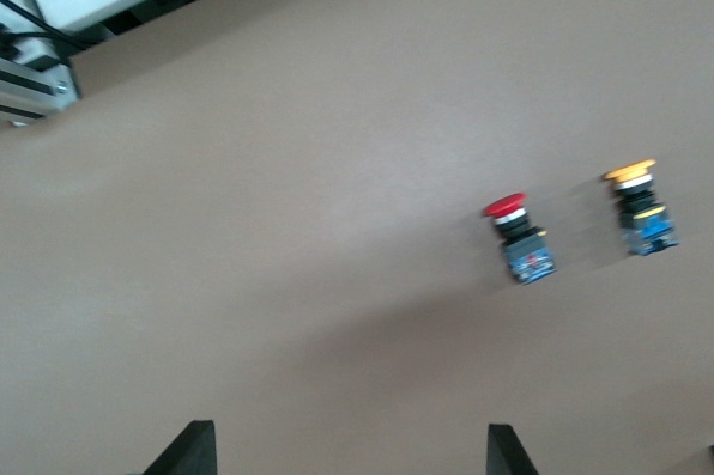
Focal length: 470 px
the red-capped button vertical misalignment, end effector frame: up by 8.8 centimeters
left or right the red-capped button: right
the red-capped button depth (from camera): 40.6 centimeters
